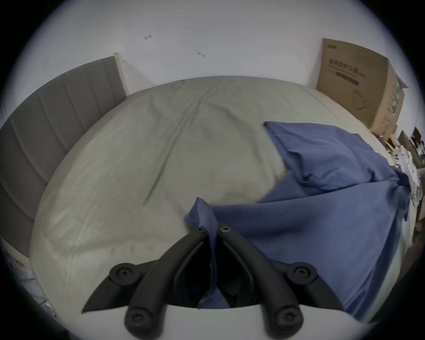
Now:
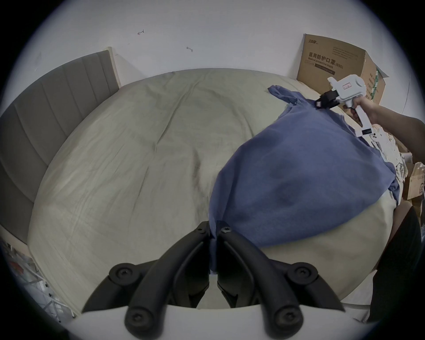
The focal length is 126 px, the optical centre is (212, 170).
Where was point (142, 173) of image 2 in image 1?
[126, 249]
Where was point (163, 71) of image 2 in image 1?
[174, 79]
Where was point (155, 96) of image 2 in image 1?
[157, 113]
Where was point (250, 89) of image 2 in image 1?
[273, 107]
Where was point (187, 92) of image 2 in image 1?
[194, 111]
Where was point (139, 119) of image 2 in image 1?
[131, 151]
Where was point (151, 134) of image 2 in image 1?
[140, 183]
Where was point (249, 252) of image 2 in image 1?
on the gripper
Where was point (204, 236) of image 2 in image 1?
on the gripper
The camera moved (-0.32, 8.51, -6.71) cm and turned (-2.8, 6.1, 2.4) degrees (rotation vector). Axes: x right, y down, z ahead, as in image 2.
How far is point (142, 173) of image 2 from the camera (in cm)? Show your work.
In image 1: (126, 249)
Lens distortion: too large to triangulate
Estimated depth ≈ 16.4 cm
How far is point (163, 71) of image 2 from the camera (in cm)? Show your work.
In image 1: (174, 79)
Lens distortion: too large to triangulate
Estimated depth ≈ 70.2 cm
